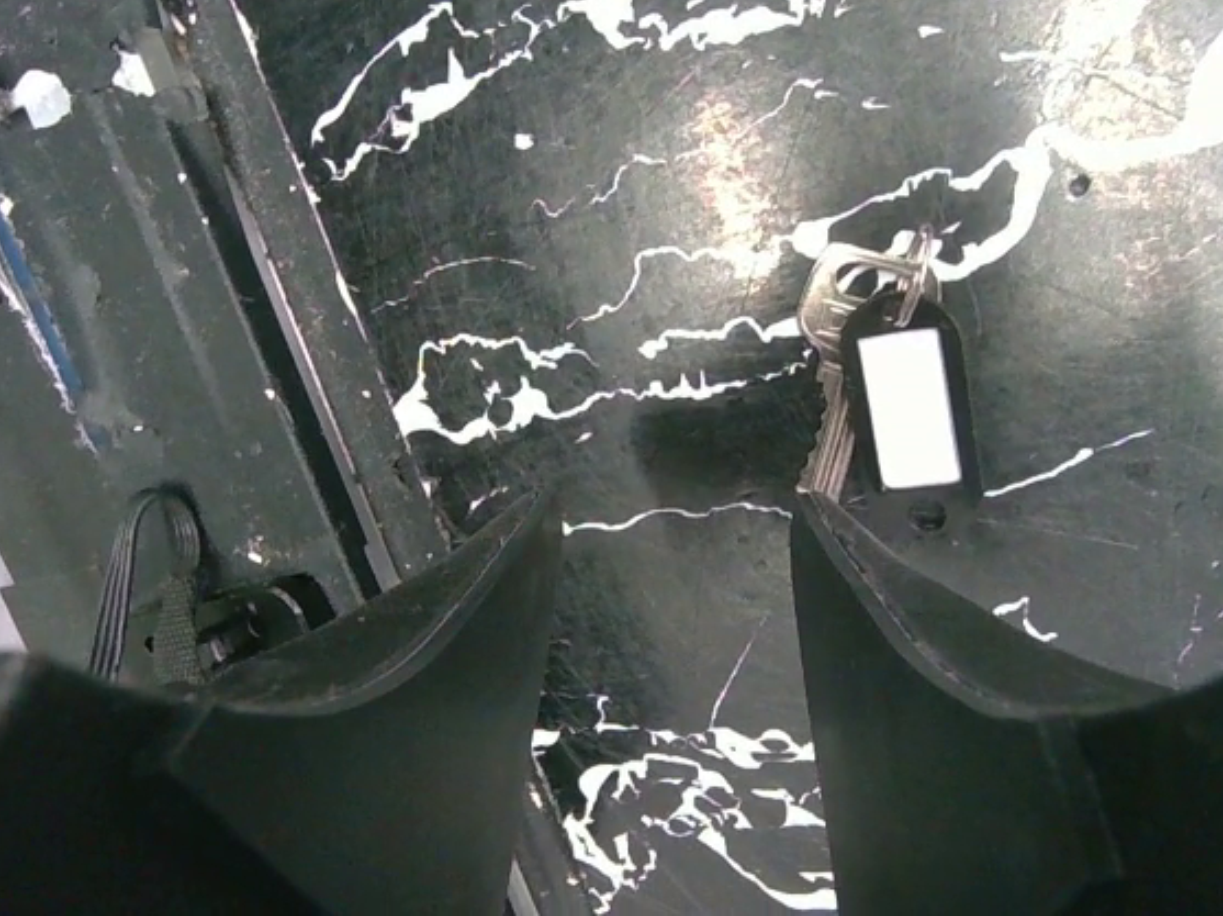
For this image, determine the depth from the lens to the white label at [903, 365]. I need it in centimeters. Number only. 15.5
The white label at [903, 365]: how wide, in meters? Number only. 0.014
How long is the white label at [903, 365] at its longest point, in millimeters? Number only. 30
